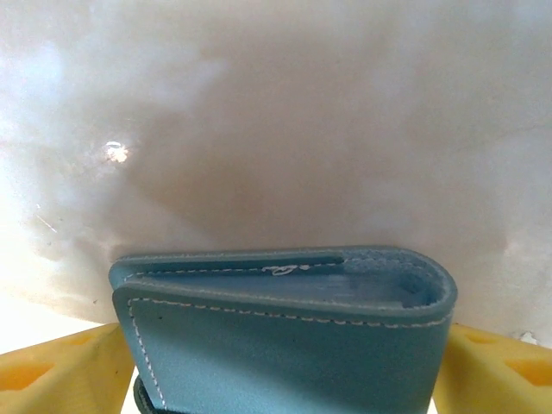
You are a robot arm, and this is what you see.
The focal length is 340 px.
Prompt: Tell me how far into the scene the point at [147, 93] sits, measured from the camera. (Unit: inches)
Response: 2.6 in

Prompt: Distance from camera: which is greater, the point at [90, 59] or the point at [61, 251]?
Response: the point at [61, 251]

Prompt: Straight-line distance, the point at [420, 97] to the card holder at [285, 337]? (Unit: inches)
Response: 2.1 in

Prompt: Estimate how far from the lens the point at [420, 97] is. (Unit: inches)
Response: 2.4 in

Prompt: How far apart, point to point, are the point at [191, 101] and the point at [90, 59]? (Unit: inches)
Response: 0.8 in

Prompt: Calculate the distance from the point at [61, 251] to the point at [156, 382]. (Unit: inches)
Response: 1.6 in

